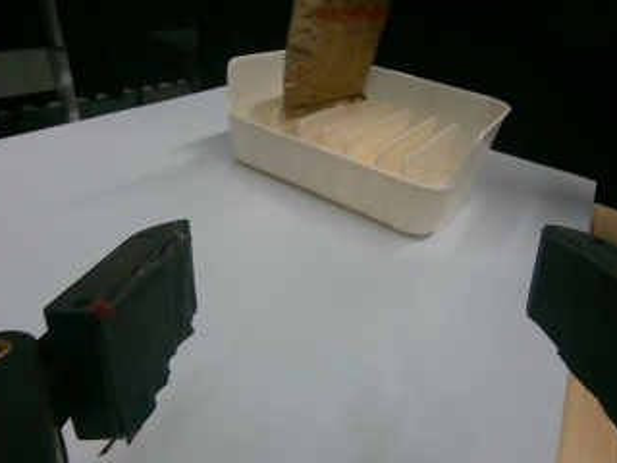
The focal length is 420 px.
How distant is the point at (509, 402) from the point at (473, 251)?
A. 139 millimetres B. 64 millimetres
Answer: A
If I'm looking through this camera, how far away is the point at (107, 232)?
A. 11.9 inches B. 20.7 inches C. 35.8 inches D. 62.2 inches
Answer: A
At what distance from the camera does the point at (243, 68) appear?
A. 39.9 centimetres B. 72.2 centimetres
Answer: A
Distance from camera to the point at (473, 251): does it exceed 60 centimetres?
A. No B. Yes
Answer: A
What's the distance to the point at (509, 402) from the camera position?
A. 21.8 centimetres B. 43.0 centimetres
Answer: A
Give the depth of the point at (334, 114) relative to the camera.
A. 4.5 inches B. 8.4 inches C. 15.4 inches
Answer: C
